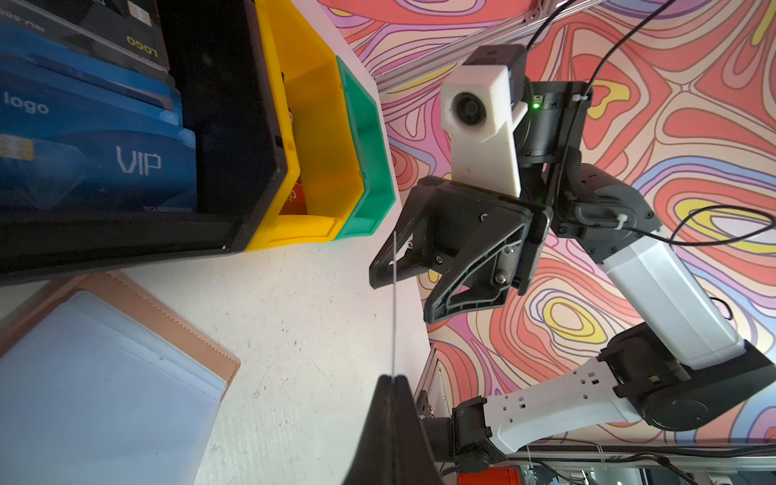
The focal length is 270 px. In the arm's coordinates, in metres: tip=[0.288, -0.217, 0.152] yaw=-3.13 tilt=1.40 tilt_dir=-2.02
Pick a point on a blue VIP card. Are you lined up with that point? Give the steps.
Blue VIP card: pixel (87, 155)
Where the gripper would land if lowered vertically: (140, 411)
Error right in the picture: about -0.073 m
Error up in the picture: about 0.093 m
Picture right, in the arm's axes = (cos(yaw), sin(yaw)) = (cos(-3.13), sin(-3.13)) = (-1.000, -0.012)
Picture up, in the arm's axes = (-sin(yaw), cos(yaw)) = (0.012, -1.000)
Move = error right * picture right + error up * picture up = -0.073 * (-1.000, -0.012) + 0.093 * (0.012, -1.000) = (0.074, -0.092) m
New position = tip + move = (0.288, -0.217) + (0.074, -0.092) = (0.362, -0.309) m
Distance to move = sqrt(0.074^2 + (-0.092)^2) = 0.118 m
Lined up (within 0.02 m)? 0.118 >= 0.02, so no
